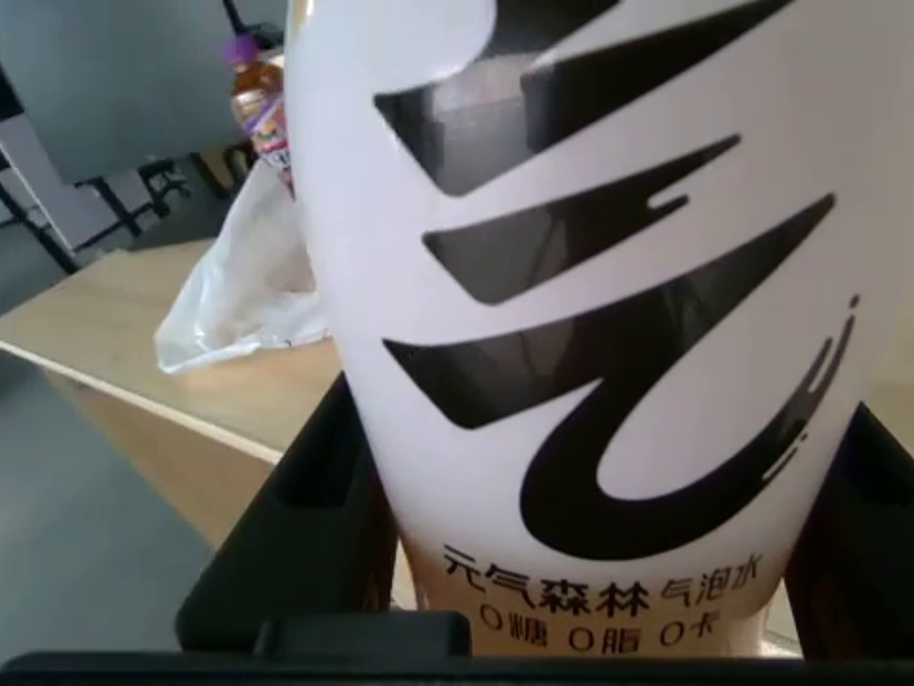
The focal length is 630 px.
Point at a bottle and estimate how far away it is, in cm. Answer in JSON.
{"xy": [621, 284], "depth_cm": 5.4}
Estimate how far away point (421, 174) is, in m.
0.053
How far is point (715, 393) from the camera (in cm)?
6.1
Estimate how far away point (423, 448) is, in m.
0.070
